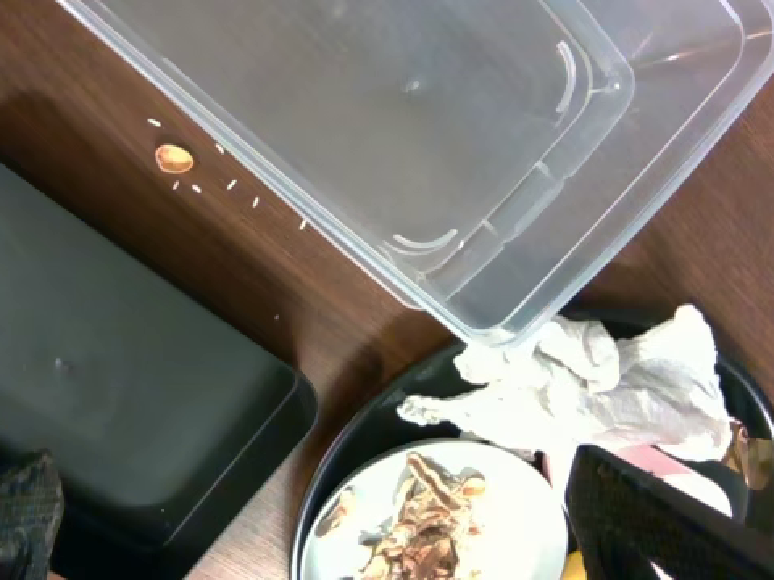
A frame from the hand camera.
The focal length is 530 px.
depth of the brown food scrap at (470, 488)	14.0 inches.
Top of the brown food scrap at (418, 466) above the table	0.6 inches.
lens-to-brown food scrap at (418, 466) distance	13.7 inches.
